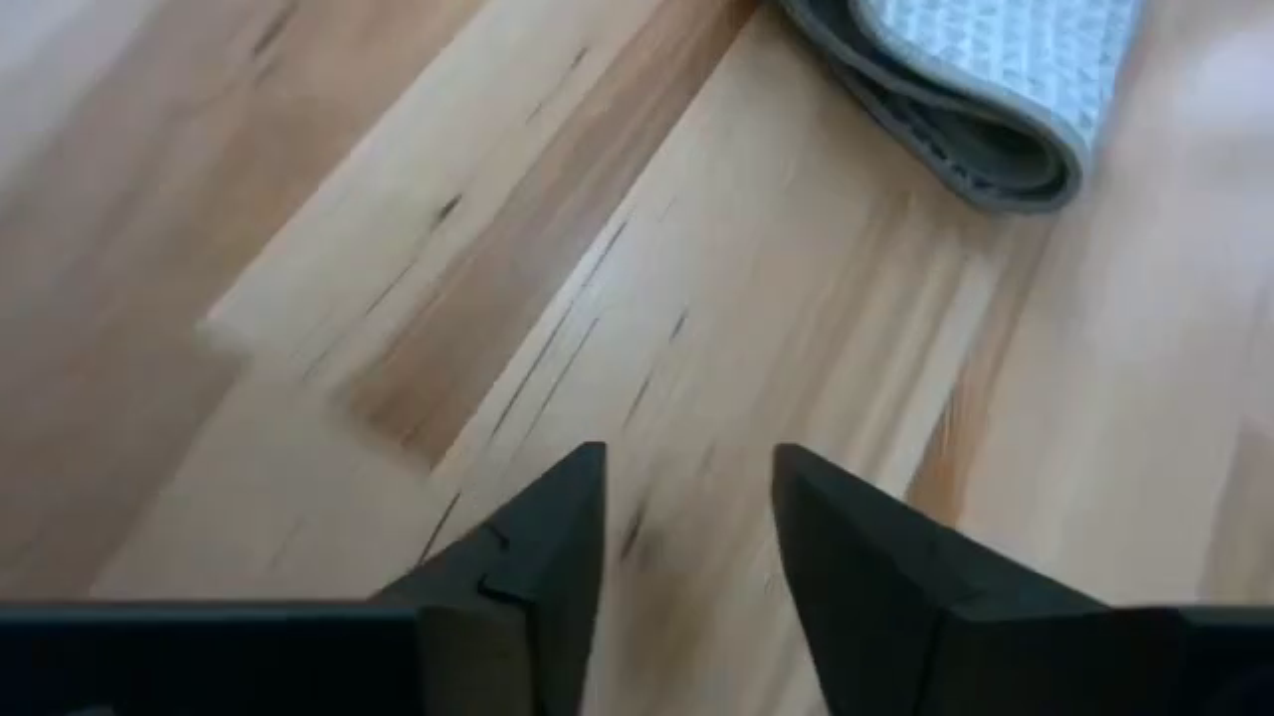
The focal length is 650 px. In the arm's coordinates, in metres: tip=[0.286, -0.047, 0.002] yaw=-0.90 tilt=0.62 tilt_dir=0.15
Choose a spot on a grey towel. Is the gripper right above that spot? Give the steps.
Grey towel: at (980, 76)
Where the gripper would land: (661, 478)
Error right in the picture ≈ 0.079 m
Error up in the picture ≈ 0.097 m
Picture right, in the arm's axes = (cos(yaw), sin(yaw)) = (cos(-0.90), sin(-0.90)) = (0.622, -0.783)
Picture up, in the arm's axes = (-sin(yaw), cos(yaw)) = (0.783, 0.622)
Move = error right × picture right + error up × picture up = 0.079 × (0.622, -0.783) + 0.097 × (0.783, 0.622) = (0.125, -0.002) m
Goal = tip + move = (0.286, -0.047) + (0.125, -0.002) = (0.411, -0.049) m
Distance to move = √(0.125² + (-0.002)²) = 0.125 m
Lined up (within 0.02 m)? 0.125 ≥ 0.02, so no
